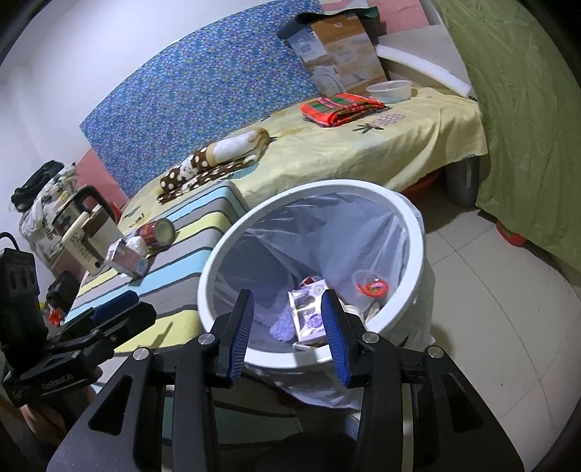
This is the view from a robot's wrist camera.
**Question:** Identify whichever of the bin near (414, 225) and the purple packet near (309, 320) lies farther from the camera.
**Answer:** purple packet

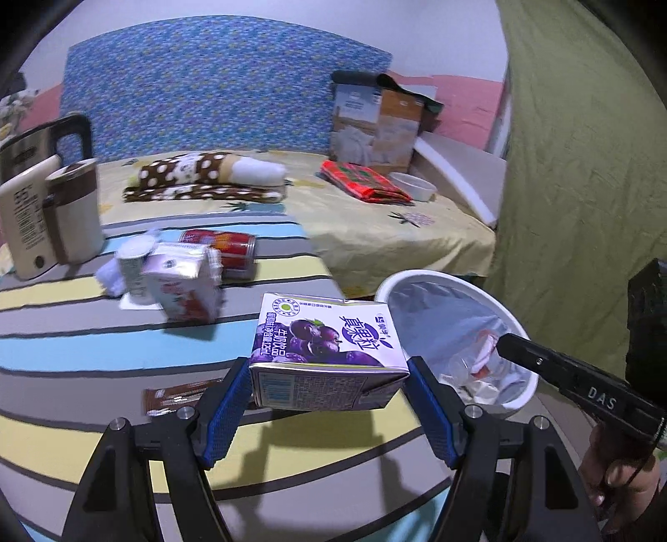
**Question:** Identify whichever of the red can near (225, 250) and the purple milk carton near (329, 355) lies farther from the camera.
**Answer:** red can

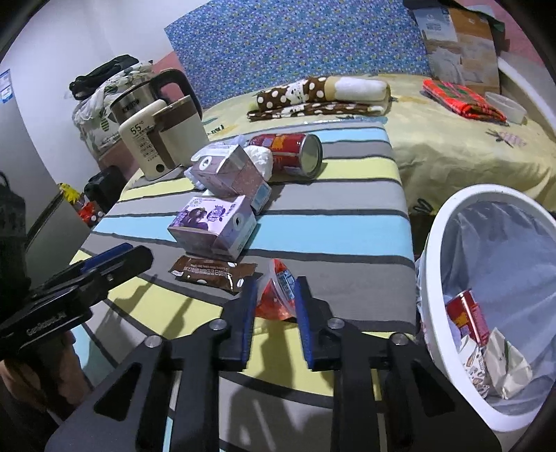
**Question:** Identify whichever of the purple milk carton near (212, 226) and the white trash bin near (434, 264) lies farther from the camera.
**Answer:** purple milk carton

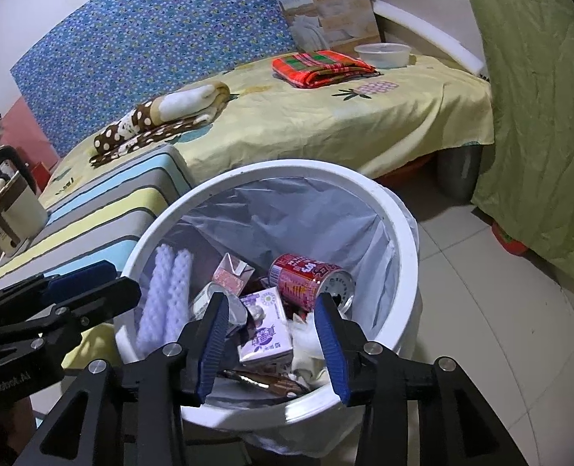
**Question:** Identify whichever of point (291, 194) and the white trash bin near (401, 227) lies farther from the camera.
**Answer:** point (291, 194)

